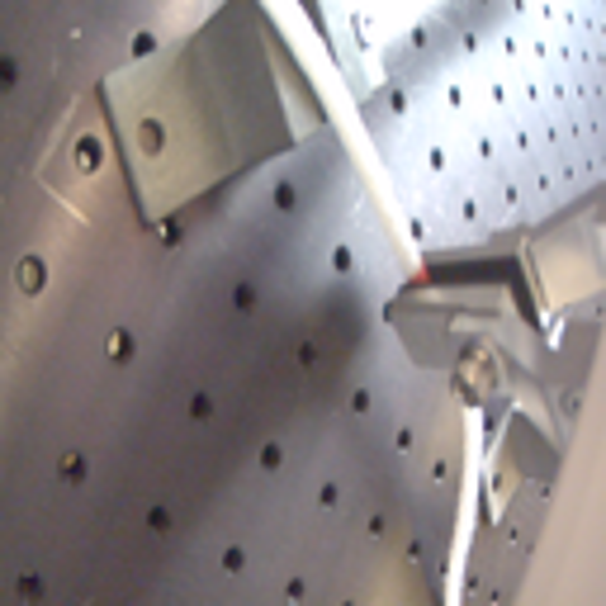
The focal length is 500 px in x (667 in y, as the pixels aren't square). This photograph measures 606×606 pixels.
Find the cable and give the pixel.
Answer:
(357,144)

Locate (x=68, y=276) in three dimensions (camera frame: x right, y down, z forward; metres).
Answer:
(-0.052, -0.005, 0.100)

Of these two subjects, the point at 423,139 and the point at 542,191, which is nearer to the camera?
the point at 423,139

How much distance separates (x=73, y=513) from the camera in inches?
3.99

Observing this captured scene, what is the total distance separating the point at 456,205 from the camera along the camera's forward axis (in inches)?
7.06

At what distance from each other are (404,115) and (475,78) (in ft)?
0.16

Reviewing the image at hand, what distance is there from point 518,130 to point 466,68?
43 millimetres

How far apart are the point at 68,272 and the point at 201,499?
5.4 centimetres

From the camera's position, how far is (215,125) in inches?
4.59

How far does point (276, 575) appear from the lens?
136 millimetres

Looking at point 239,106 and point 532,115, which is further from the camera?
point 532,115

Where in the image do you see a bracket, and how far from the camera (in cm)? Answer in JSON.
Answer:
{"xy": [177, 125], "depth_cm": 11.1}

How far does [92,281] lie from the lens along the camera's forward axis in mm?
103

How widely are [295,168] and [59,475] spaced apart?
0.280 feet

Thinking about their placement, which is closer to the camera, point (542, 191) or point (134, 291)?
point (134, 291)

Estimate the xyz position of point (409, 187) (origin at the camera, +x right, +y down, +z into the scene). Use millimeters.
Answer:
(34, -30, 163)

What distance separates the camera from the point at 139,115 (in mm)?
105

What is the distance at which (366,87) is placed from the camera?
114 mm

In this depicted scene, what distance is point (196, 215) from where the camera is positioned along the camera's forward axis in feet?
0.39
